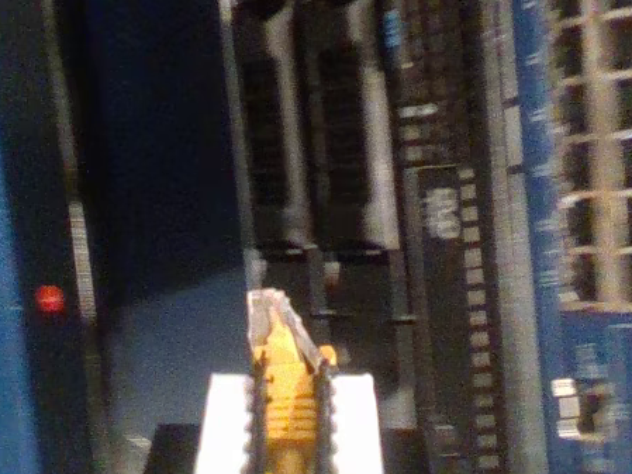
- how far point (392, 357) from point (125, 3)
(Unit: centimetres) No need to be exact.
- 16 cm.
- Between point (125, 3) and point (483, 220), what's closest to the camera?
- Point (483, 220).
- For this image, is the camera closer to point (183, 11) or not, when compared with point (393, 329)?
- No.
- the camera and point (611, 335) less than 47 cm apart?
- Yes.
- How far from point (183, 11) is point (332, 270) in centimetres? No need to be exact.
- 11 cm.
